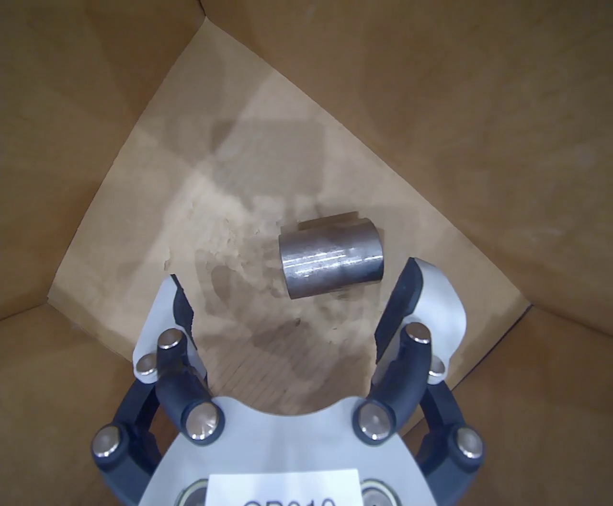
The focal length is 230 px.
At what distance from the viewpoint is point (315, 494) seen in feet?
0.157

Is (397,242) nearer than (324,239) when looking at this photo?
No

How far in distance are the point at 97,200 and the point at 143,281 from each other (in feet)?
0.200

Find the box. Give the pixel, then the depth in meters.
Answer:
(431, 96), 0.076 meters

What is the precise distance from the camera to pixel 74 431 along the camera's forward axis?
0.112 meters

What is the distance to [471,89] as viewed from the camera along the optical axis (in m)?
0.064

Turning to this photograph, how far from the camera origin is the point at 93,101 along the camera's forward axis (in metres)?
0.109

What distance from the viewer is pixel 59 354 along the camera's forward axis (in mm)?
131

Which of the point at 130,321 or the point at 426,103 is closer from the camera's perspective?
the point at 426,103

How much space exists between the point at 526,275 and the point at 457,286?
40 millimetres

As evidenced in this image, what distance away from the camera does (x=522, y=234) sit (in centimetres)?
10.5

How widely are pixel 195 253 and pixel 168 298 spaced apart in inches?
2.36

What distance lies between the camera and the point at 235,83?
0.132m

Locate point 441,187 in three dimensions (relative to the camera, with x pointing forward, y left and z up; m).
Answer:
(0.122, -0.078, 0.037)

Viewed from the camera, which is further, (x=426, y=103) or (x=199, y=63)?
(x=199, y=63)

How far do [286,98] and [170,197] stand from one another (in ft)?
0.310

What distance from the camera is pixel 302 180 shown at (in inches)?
5.65

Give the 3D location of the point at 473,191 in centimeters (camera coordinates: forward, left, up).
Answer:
(10.5, -8.3, 3.1)
